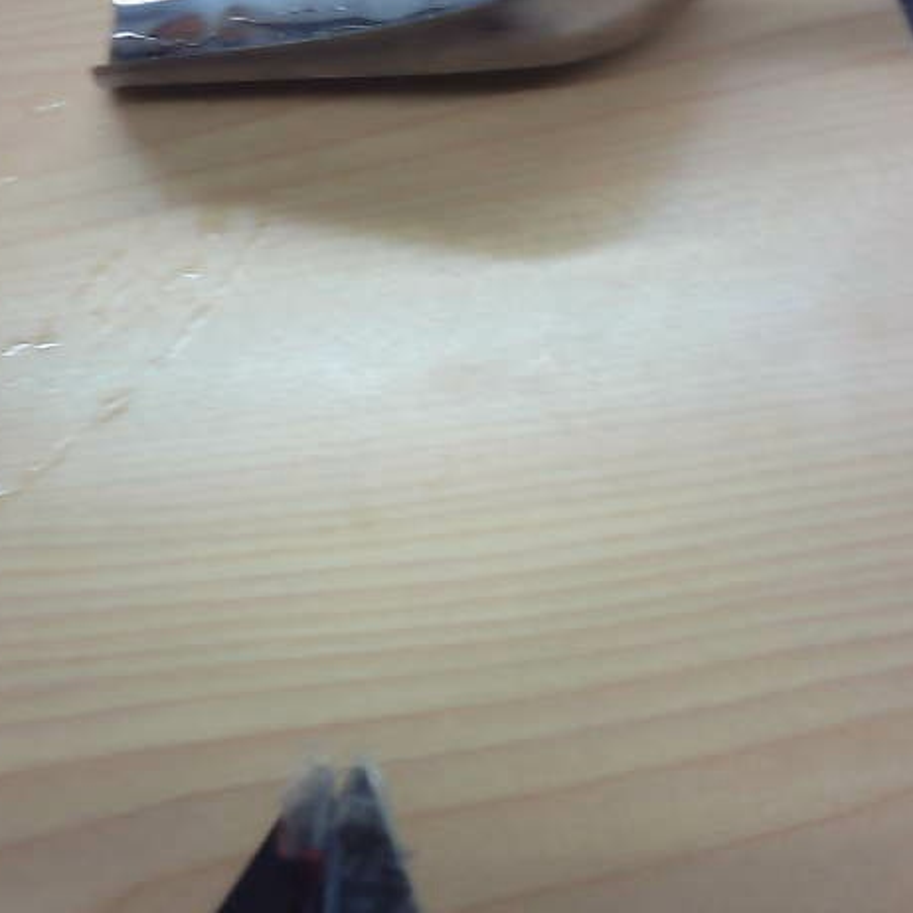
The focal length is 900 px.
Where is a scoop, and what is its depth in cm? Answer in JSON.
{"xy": [190, 22], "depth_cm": 21.4}
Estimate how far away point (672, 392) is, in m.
0.174
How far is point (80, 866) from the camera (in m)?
0.149
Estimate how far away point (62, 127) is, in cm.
22.6
